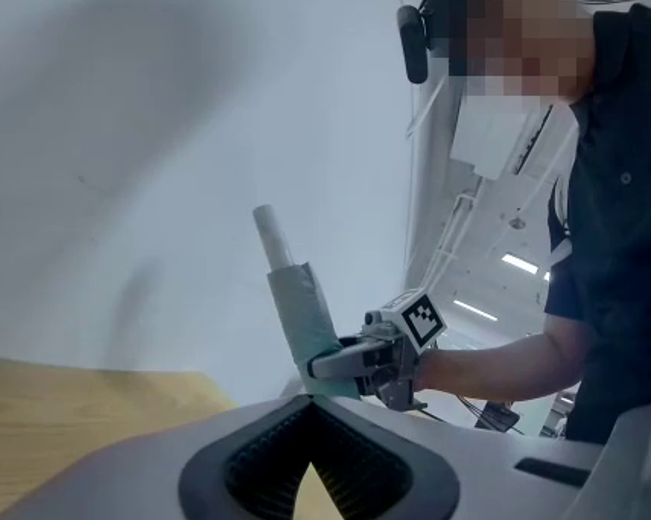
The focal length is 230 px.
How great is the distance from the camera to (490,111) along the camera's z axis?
142.2 centimetres

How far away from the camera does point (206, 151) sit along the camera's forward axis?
0.32 m

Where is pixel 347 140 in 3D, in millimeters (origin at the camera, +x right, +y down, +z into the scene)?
(72, -373, 684)

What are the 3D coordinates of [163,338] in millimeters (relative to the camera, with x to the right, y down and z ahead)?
(-298, 141, 351)

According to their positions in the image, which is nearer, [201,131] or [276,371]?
[201,131]

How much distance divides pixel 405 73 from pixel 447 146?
1854 mm

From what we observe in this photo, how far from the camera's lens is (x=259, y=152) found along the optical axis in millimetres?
415

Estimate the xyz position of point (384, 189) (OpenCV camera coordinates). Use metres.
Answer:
(0.302, -0.365, 1.161)

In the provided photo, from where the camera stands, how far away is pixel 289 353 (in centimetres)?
86.4

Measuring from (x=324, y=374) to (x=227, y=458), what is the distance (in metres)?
0.20

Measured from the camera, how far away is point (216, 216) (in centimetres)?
38.2

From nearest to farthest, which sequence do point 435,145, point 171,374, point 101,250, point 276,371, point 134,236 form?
point 101,250 < point 134,236 < point 171,374 < point 276,371 < point 435,145

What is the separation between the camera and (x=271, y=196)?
0.49 m

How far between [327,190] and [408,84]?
32.13 inches

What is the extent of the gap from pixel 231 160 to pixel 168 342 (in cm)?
35.9

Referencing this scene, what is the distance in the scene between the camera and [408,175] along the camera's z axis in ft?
5.01

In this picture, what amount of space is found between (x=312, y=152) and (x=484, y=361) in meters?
0.56

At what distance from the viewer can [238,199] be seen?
41.2 cm

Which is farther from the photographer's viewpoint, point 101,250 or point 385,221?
point 385,221

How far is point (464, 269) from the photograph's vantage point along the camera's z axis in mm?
5358

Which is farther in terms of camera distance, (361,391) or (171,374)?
(171,374)

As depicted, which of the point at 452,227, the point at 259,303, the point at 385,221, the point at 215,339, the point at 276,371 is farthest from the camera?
the point at 452,227

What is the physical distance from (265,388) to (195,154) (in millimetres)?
810
